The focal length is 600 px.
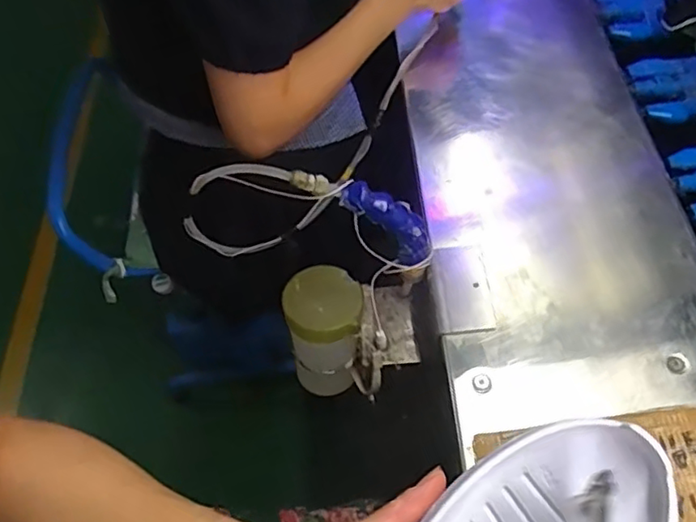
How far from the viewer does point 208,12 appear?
66.7 cm

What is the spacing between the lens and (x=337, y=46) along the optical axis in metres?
0.611

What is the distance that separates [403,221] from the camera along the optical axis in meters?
0.480

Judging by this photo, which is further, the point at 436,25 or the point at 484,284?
the point at 436,25

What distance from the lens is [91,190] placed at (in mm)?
1501

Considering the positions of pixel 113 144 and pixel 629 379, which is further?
pixel 113 144

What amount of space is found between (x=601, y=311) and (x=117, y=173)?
1273 mm

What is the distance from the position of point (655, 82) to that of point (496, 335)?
38.2 cm

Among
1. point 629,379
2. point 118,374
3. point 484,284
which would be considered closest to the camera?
point 629,379

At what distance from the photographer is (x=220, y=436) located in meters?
1.309

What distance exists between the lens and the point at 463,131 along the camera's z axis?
24.25 inches

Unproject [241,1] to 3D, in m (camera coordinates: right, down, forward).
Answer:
(-0.115, -0.282, 0.661)

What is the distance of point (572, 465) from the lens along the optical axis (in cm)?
27.9

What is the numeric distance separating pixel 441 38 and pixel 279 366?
715 mm

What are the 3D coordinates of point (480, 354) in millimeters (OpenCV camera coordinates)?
(110, 78, 498)

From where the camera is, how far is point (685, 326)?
48.6cm

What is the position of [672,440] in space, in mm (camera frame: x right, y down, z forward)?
(237, 131, 435)

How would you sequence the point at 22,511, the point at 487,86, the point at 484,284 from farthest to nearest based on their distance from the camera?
the point at 487,86
the point at 484,284
the point at 22,511

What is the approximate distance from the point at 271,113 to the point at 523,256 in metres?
0.275

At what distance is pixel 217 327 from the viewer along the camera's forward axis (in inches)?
42.93

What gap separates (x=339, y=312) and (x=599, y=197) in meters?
0.266

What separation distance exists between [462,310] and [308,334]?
13.6 cm

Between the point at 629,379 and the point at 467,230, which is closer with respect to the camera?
the point at 629,379
